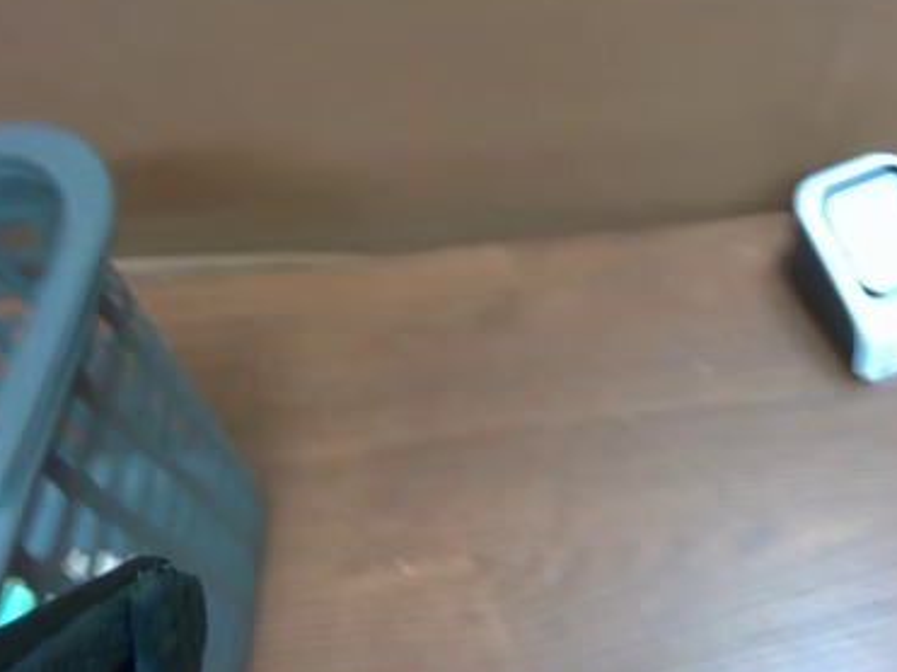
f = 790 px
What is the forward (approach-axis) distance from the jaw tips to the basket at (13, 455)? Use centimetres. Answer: 12.6 centimetres.
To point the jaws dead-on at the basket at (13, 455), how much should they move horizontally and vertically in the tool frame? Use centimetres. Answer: Left 17.0 centimetres, then down 6.9 centimetres.
